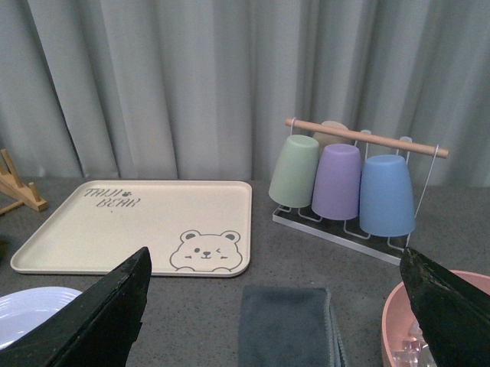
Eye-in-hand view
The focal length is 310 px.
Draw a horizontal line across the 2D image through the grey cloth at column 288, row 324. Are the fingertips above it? yes
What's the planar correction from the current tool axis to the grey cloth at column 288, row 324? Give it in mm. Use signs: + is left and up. [-44, -265]
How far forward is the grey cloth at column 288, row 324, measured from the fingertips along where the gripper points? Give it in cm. 16.4
